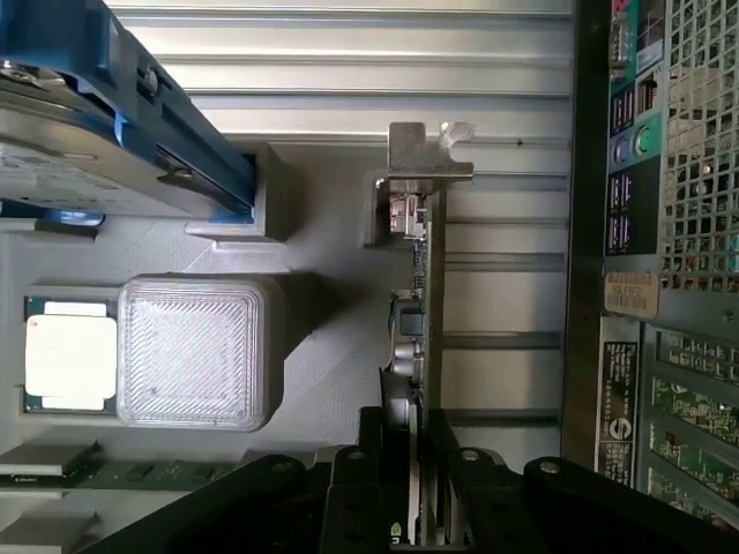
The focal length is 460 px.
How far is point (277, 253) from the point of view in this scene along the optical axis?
0.219 m

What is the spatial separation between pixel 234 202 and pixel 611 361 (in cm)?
17.9

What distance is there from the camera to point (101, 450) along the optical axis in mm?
220

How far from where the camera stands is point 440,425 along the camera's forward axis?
0.426ft

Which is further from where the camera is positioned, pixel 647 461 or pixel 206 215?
pixel 647 461

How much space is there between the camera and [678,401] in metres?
0.205

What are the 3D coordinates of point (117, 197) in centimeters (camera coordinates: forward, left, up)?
(16.6, 9.2, 3.1)

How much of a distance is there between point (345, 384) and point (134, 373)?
0.483 feet

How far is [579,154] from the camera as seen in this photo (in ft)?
0.673

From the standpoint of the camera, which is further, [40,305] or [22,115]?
[40,305]

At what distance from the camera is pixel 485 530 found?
0.075 metres

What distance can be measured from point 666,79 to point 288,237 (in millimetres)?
165

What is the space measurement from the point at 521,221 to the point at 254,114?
142mm

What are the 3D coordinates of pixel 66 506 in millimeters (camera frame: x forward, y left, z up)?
(219, 147, -109)

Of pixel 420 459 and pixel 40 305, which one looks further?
pixel 40 305

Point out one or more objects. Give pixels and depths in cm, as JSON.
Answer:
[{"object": "CPU chip", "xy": [71, 352], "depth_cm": 20.5}, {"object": "blue-railed hard drive", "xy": [104, 127], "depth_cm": 9.2}, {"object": "gpu", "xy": [431, 287], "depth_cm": 13.9}]

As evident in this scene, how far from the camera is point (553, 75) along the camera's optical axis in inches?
8.65

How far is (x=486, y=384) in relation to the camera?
8.86 inches
